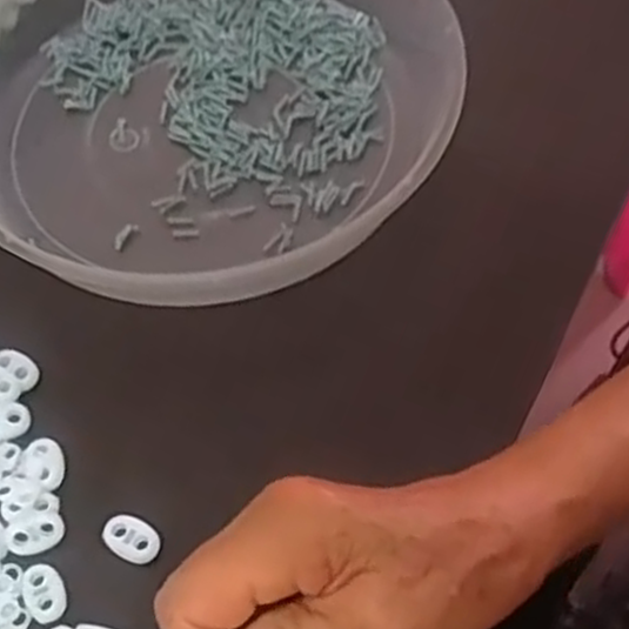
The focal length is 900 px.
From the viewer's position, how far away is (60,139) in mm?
452

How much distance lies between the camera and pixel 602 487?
272mm

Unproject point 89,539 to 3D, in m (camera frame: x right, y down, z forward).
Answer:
(-0.085, 0.085, 0.327)

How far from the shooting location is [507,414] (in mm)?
383

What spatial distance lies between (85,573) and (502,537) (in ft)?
0.51

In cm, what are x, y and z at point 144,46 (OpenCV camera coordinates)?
(-8.9, -13.4, 48.8)

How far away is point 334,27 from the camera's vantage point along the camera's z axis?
1.597 ft

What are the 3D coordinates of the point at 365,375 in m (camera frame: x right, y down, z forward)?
(0.021, 0.028, 0.390)

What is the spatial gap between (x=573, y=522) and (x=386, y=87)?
0.863ft

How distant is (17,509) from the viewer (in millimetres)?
330

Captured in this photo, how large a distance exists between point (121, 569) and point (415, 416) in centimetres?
14.1

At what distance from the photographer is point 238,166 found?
0.44 meters

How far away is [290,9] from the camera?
19.45 inches

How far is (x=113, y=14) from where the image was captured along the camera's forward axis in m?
0.50

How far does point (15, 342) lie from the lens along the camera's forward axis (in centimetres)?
38.2

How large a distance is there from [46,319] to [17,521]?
0.09 meters

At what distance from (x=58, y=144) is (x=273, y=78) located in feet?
0.36
